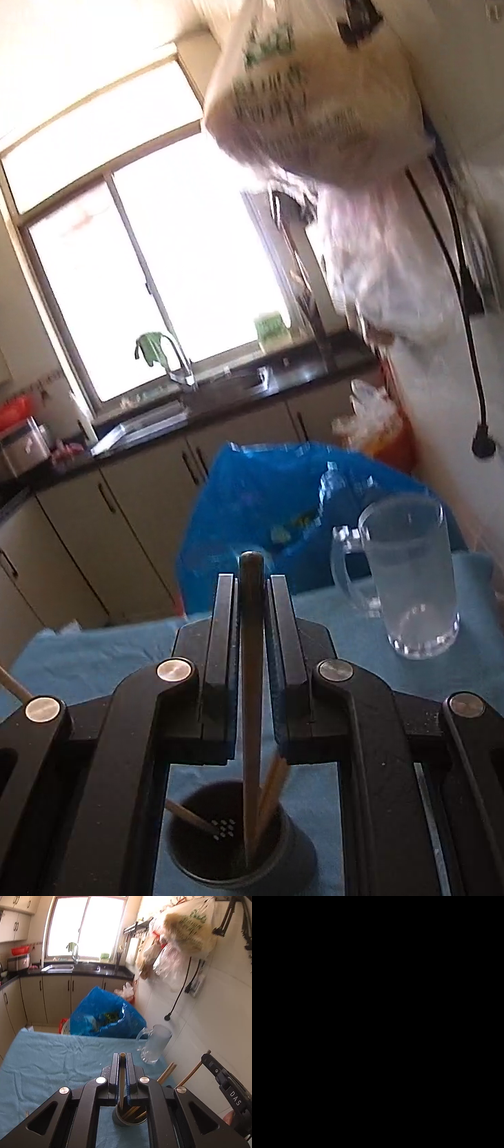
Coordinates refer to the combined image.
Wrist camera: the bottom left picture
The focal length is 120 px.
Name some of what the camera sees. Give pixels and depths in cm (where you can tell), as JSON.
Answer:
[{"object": "blue tablecloth", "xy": [46, 1060], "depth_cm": 35.2}, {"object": "clear glass mug", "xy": [154, 1045]}, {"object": "blue plastic bag", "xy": [104, 1012], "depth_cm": 77.4}, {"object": "wooden chopstick", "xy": [122, 1079]}, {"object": "dark round holder", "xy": [123, 1120], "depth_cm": 19.5}]

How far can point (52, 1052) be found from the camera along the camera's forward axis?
391mm

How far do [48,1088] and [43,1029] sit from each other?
4.683 feet

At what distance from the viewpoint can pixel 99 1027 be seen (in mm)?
751

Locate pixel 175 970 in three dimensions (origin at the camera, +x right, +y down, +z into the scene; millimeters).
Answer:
(258, -267, 533)

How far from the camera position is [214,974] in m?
0.36

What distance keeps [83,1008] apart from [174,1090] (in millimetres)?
673

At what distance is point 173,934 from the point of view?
0.34m

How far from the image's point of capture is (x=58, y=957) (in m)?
1.47

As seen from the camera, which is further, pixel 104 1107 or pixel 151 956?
pixel 151 956

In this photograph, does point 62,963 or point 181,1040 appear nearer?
point 181,1040

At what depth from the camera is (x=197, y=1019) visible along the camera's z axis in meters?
0.46

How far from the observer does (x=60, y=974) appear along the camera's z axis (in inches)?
43.45

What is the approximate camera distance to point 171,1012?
0.63 meters

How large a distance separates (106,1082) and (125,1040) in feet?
1.57

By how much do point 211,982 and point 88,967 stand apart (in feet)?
4.35

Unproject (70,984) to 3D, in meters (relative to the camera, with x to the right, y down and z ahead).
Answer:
(-0.625, -0.426, 1.208)

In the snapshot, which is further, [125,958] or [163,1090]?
[125,958]
